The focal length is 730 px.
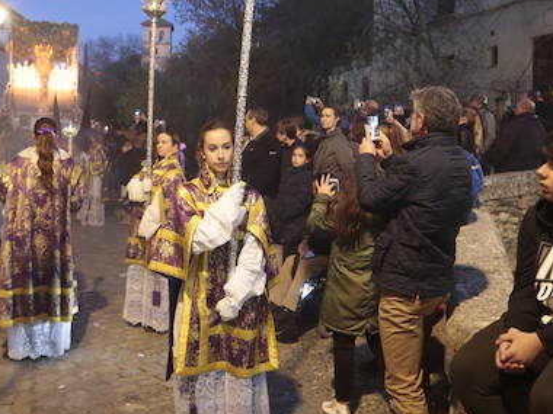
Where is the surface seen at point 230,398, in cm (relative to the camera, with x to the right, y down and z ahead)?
(-25, 103, 403)

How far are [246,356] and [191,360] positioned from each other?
0.30 metres

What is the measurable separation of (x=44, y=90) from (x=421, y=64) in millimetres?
14762

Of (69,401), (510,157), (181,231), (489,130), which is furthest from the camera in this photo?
(489,130)

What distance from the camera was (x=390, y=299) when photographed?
152 inches

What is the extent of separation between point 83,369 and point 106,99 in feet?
138

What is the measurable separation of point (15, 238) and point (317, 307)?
2848mm

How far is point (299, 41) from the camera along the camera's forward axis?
24.3 metres

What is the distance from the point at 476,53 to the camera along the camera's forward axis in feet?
77.7

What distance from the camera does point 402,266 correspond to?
12.4ft

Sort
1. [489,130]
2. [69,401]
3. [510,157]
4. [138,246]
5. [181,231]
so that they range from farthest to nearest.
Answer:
[489,130] > [510,157] > [138,246] > [69,401] > [181,231]

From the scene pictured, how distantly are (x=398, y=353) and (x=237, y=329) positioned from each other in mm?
856

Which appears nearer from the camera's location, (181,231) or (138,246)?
(181,231)

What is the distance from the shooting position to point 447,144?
3.82 metres

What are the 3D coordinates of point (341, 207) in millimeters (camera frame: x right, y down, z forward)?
(406, -5, 4635)

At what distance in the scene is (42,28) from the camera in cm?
2179

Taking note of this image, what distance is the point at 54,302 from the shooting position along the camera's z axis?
600cm

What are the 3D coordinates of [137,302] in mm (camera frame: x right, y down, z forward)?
(-1339, 916, 7105)

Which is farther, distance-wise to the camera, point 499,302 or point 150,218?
point 150,218

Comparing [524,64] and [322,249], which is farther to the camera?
[524,64]

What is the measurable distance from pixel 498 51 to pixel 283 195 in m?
18.2

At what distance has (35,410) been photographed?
4.85 meters

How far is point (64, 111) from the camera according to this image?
11539 mm
